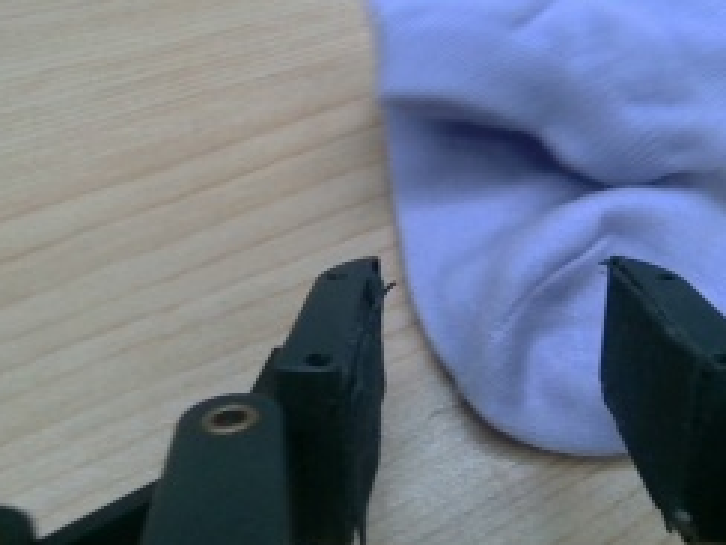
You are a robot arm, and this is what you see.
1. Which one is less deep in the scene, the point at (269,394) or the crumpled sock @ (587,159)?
the point at (269,394)
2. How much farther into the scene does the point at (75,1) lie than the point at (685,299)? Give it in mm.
112 millimeters
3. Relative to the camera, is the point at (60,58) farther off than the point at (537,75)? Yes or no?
yes
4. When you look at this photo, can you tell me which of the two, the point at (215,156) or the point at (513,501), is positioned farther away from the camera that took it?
the point at (215,156)
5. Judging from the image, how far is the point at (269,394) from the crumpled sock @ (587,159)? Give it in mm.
80 millimeters
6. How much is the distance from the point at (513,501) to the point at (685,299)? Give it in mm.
53 millimeters
